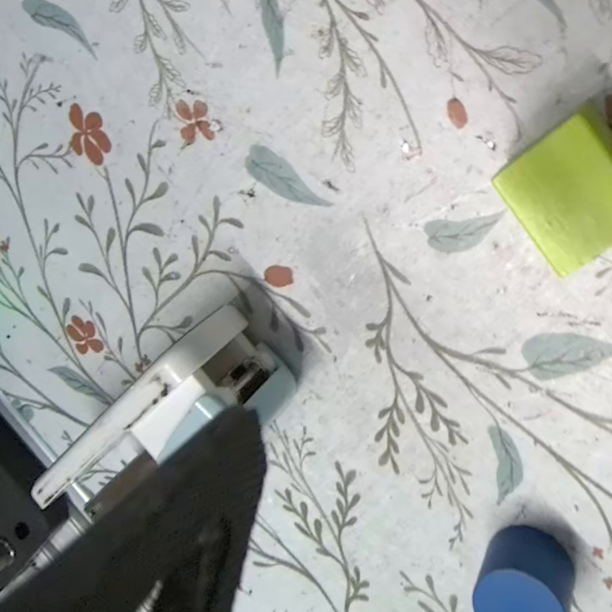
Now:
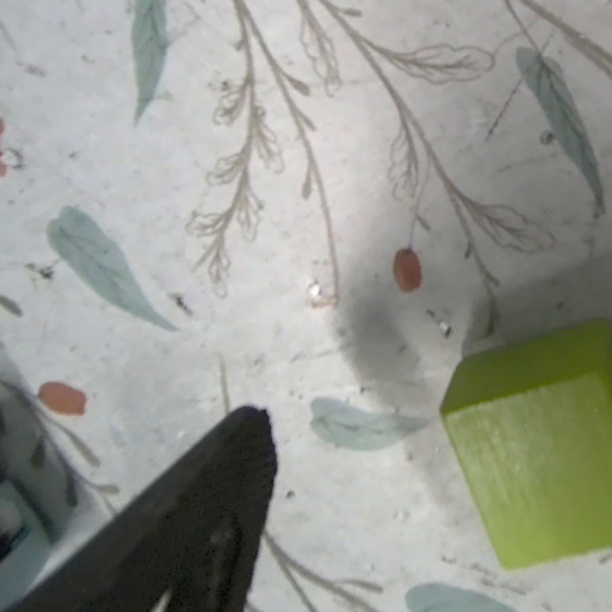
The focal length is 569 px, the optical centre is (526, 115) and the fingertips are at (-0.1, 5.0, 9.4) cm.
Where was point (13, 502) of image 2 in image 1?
[267, 353]
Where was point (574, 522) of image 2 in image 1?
[595, 227]
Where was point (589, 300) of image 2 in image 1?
[575, 91]
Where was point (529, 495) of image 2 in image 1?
[560, 217]
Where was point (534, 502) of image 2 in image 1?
[565, 221]
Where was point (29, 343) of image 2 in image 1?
[252, 244]
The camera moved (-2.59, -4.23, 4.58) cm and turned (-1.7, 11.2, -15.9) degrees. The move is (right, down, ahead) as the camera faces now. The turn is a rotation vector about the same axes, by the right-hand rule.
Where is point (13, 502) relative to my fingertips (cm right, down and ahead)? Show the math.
In image 1: (267, 353)
Lens distortion: small
Corrected for the turn = (267, 353) rotated by (1.7, -11.2, 15.9) degrees = (59, 258)
Parallax in y = 258 - 502 = -244 px
Pixels from centre = 258 - 115 = 143 px
Depth = (focal length * move down - pixels from centre * move ahead) / parallax = (569 * (-4.23) - 143 * 4.58) / (-244) = (-2406.87 - 654.94) / (-244) = -3061.81 / (-244) = 12.5 cm
Right of the camera: about -11.3 cm
Down from the camera: about 8.0 cm
From the fingertips = (right, down, depth) - fingertips = (-11.3, 8.0, 12.5) - (-0.1, 5.0, 9.4) = (-11.2, 3.0, 3.1) cm
Between the fingers? no
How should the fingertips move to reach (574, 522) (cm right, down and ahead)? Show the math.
In image 1: (595, 227)
Lens distortion: small
Corrected for the turn = (595, 227) rotated by (1.7, -11.2, 15.9) degrees = (454, 209)
Parallax in y = 209 - 522 = -313 px
Pixels from centre = 209 - 115 = 94 px
Depth = (focal length * move down - pixels from centre * move ahead) / parallax = (569 * (-4.23) - 94 * 4.58) / (-313) = (-2406.87 - 430.52) / (-313) = -2837.39 / (-313) = 9.1 cm
Right of the camera: about 0.8 cm
Down from the camera: about 6.1 cm
From the fingertips = (right, down, depth) - fingertips = (0.8, 6.1, 9.1) - (-0.1, 5.0, 9.4) = (0.9, 1.1, -0.3) cm
Between the fingers? yes
